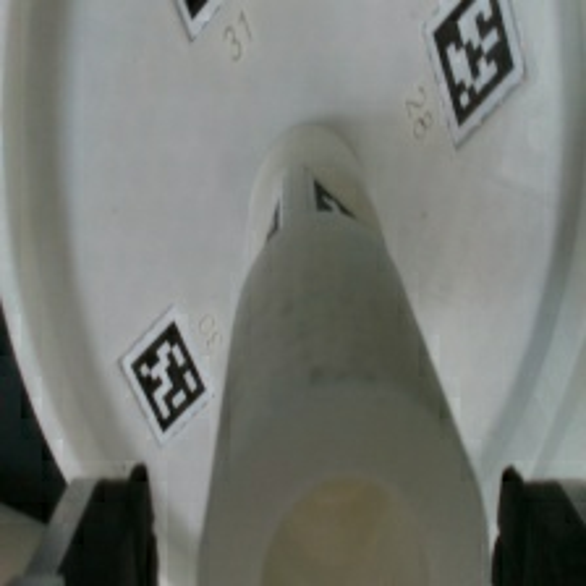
please estimate depth for the disc at (105, 184)
Report lengths in cm. A rough figure will do. Just the number.
14

What distance separates the spot at (71, 215) from the camera in cm? A rough figure will do. Just the number.
14

